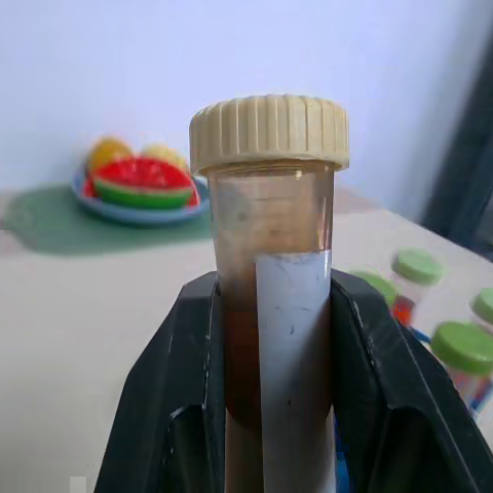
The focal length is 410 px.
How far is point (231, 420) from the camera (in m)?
0.085
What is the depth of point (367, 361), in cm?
6.3
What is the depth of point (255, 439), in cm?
8.2
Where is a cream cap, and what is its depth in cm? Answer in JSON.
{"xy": [256, 127], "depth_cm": 7.4}
